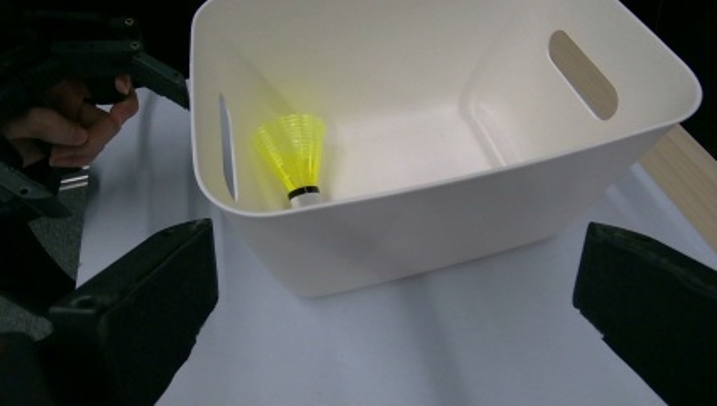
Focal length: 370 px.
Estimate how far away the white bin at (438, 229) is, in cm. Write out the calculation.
True size ≈ 22.8 cm
Opposite edges: (193, 148), (646, 148)
Size in pixels = 646 − 193 = 453 px
Depth = focal length × true size ÷ size in pixels = 370 × 22.8 ÷ 453 = 18.6 cm
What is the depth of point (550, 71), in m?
0.290
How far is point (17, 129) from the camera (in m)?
0.224
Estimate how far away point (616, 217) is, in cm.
31.5
